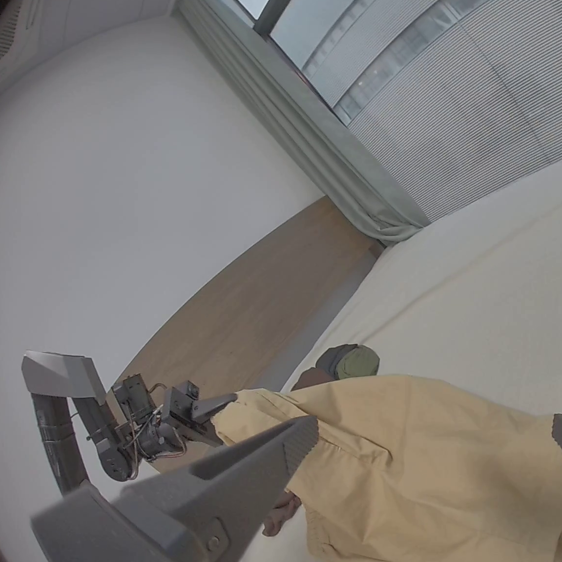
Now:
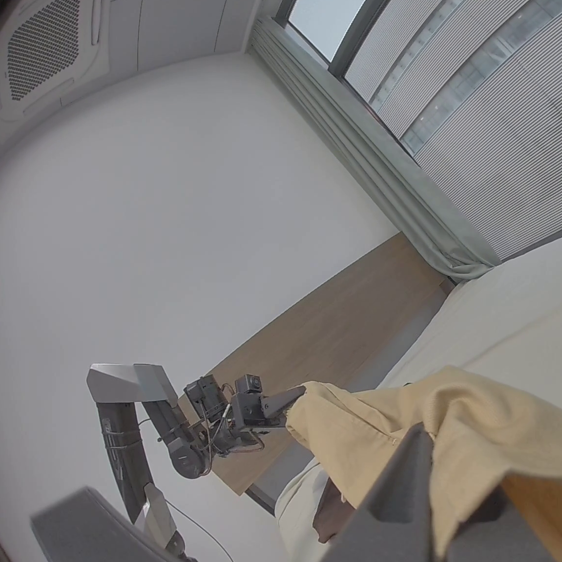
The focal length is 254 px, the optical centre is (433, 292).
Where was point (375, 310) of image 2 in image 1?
[299, 278]
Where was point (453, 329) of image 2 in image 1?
[379, 290]
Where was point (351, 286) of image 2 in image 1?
[273, 254]
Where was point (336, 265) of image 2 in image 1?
[256, 233]
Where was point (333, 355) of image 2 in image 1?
[257, 328]
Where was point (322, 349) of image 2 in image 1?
[245, 323]
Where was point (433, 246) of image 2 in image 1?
[359, 208]
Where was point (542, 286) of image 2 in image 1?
[464, 241]
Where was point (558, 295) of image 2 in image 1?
[479, 248]
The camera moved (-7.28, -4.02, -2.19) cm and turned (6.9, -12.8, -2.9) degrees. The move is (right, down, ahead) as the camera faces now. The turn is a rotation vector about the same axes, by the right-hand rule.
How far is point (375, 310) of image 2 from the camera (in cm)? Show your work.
In image 1: (299, 278)
Lens distortion: too large to triangulate
Estimated depth ≈ 119.1 cm
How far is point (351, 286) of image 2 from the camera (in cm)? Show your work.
In image 1: (273, 254)
Lens distortion: too large to triangulate
Estimated depth ≈ 116.7 cm
